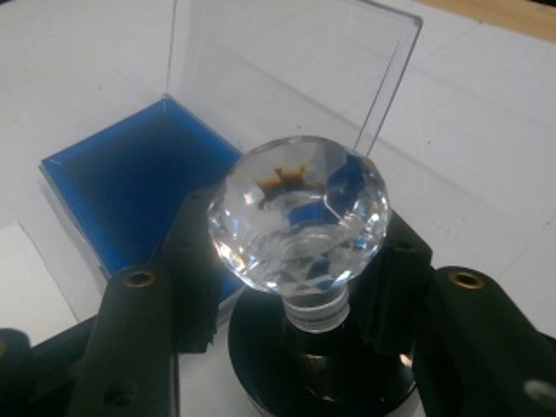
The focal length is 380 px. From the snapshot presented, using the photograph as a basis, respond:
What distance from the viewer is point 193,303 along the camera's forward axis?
7.5 cm

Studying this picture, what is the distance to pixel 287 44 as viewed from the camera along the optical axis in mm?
295

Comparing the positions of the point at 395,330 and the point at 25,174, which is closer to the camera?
the point at 395,330

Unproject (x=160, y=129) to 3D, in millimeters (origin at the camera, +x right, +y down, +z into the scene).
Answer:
(-68, -45, 212)

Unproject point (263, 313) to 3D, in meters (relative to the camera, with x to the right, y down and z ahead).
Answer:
(-0.004, 0.025, 0.089)

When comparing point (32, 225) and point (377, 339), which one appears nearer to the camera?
point (377, 339)

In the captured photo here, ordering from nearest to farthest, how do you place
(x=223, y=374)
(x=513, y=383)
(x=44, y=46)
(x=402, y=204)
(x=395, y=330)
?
(x=513, y=383) → (x=395, y=330) → (x=223, y=374) → (x=402, y=204) → (x=44, y=46)

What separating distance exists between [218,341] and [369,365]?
0.253 feet

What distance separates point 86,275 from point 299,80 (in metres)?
0.184

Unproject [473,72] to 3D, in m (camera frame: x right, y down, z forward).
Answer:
(0.128, -0.090, 0.258)

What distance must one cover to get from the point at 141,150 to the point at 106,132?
0.097ft

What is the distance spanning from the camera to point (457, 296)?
0.066 meters

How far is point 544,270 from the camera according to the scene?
0.164 metres

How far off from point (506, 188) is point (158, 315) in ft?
0.619

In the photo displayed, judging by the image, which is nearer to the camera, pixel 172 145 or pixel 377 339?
pixel 377 339

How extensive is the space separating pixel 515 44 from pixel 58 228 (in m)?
0.321

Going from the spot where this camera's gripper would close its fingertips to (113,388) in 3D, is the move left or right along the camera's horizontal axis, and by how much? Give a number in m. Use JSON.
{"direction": "left", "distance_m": 0.021}

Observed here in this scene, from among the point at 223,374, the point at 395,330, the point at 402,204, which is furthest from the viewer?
the point at 402,204

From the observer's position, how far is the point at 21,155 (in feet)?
0.745

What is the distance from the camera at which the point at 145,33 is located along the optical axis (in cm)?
32.1

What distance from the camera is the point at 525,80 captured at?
0.249 m

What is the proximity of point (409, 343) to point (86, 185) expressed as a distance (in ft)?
0.557

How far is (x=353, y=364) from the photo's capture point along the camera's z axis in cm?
8.4

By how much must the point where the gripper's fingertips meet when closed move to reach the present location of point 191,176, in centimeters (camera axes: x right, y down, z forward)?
(-4.4, -2.3, 7.5)

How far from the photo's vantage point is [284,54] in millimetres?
285

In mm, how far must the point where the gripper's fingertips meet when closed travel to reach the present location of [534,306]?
112

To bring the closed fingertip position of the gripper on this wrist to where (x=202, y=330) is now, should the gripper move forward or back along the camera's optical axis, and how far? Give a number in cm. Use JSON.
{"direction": "back", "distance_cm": 3.6}
